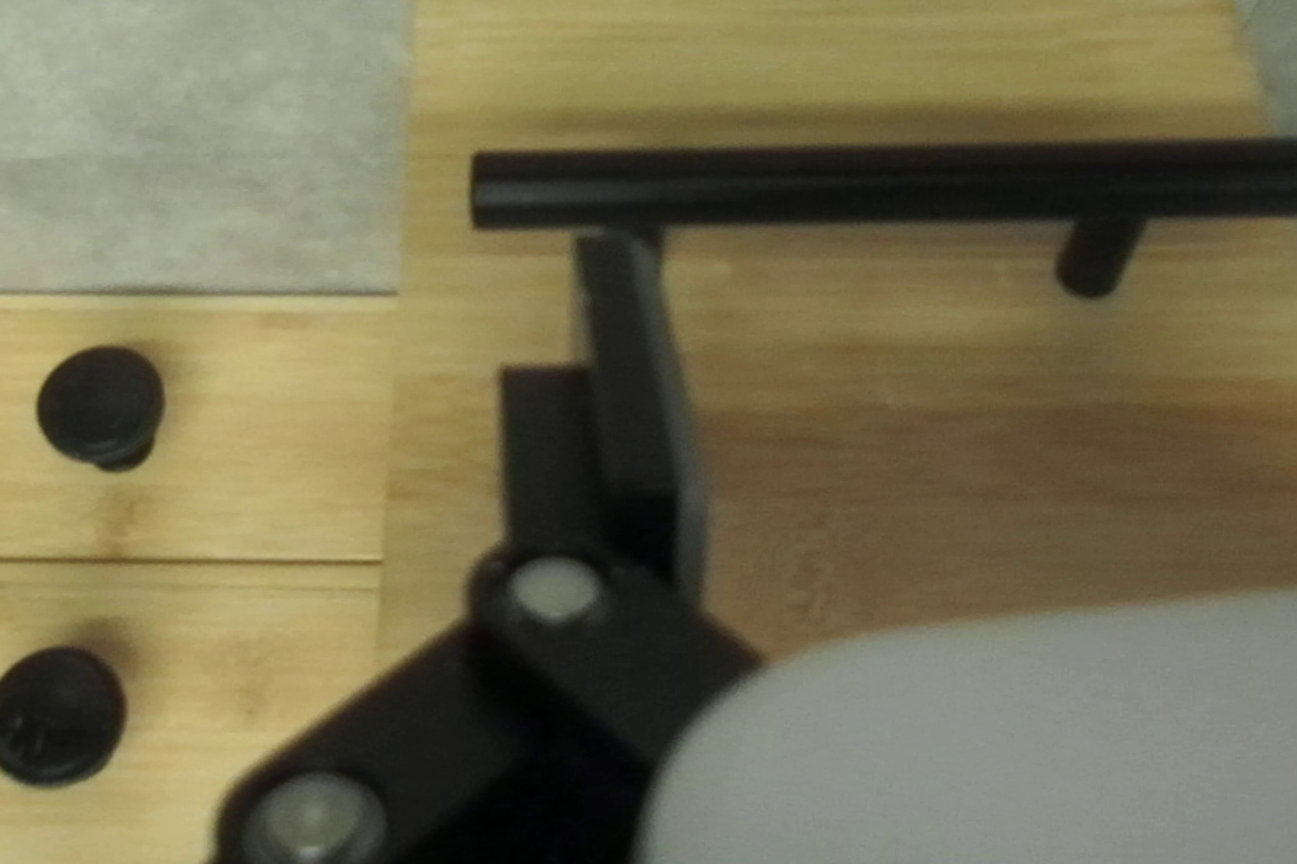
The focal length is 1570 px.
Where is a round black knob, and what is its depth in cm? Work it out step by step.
Position in the image: (59, 689)
Edges: (35, 653), (72, 781)
Size in the image = √((72 - 35)² + (781 - 653)²) = 133 px
True size ≈ 2.9 cm
Distance = focal length × true size / size in the image = 1570 × 2.9 / 133 = 34.2 cm
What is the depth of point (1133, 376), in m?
0.270
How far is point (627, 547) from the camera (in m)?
0.114
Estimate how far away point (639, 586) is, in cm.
10.7
